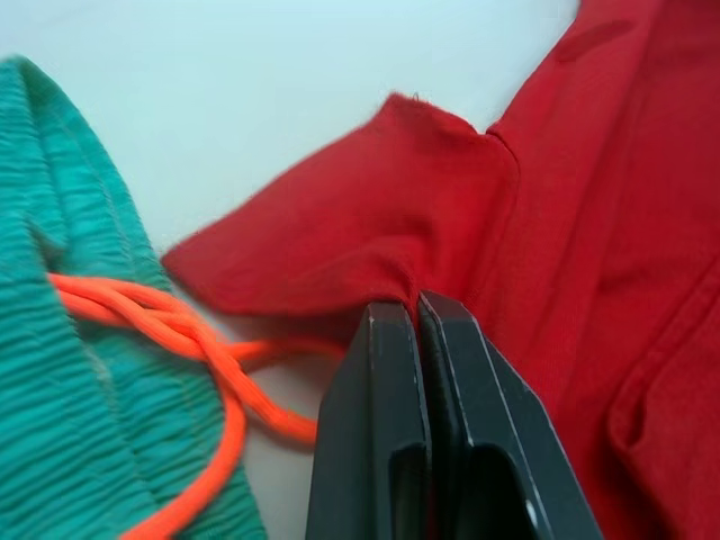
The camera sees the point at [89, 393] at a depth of 91mm.
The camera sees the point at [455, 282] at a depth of 108mm.
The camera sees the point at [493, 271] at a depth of 113mm.
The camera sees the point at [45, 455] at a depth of 83mm.
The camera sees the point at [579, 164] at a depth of 146mm.
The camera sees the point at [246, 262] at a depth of 120mm.
